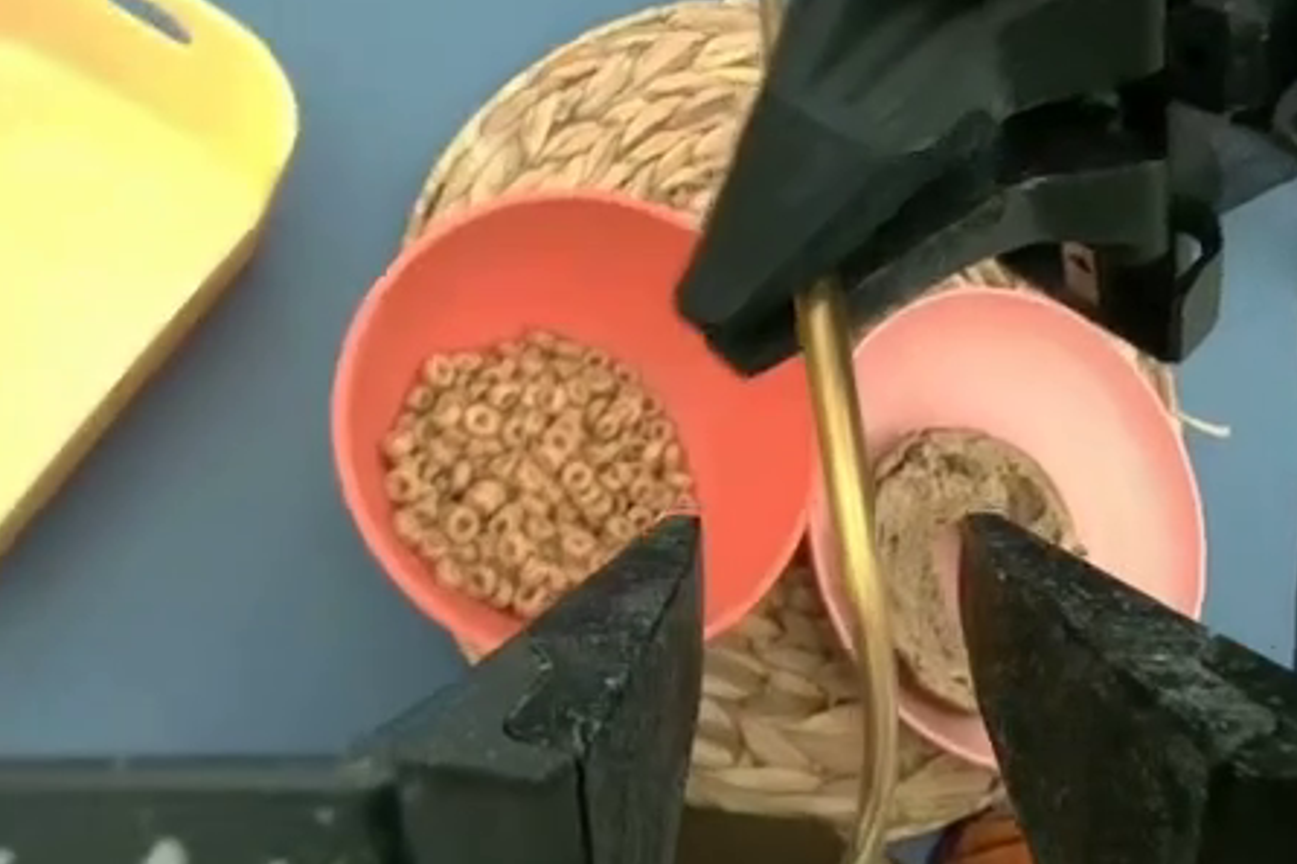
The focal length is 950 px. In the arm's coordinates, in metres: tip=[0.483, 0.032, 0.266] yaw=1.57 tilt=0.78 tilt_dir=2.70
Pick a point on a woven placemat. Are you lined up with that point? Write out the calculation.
Woven placemat: at (620, 117)
Where the gripper would land if lowered vertically: (513, 671)
Error right in the picture ≈ 0.022 m
Error up in the picture ≈ 0.224 m
Picture right, in the arm's axes = (cos(yaw), sin(yaw)) = (cos(1.57), sin(1.57)) = (0.001, 1.000)
Picture up, in the arm's axes = (-sin(yaw), cos(yaw)) = (-1.000, 0.001)
Move = error right × picture right + error up × picture up = 0.022 × (0.001, 1.000) + 0.224 × (-1.000, 0.001) = (-0.224, 0.022) m
Goal = tip + move = (0.483, 0.032) + (-0.224, 0.022) = (0.259, 0.054) m
Length of the move = √((-0.224)² + 0.022²) = 0.225 m
Lined up (within 0.02 m)? 0.225 ≥ 0.02, so no
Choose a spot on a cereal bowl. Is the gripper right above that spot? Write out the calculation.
Cereal bowl: at (556, 263)
Where the gripper would land if lowered vertically: (513, 671)
Error right in the picture ≈ -0.006 m, ignoring height (the point only appears right of the landing spot because of the viewpoint)
Error up in the picture ≈ 0.132 m
Picture right, in the arm's axes = (cos(yaw), sin(yaw)) = (cos(1.57), sin(1.57)) = (0.001, 1.000)
Picture up, in the arm's axes = (-sin(yaw), cos(yaw)) = (-1.000, 0.001)
Move = error right × picture right + error up × picture up = -0.006 × (0.001, 1.000) + 0.132 × (-1.000, 0.001) = (-0.132, -0.006) m
Goal = tip + move = (0.483, 0.032) + (-0.132, -0.006) = (0.351, 0.026) m
Length of the move = √((-0.132)² + (-0.006)²) = 0.132 m
Lined up (within 0.02 m)? 0.132 ≥ 0.02, so no
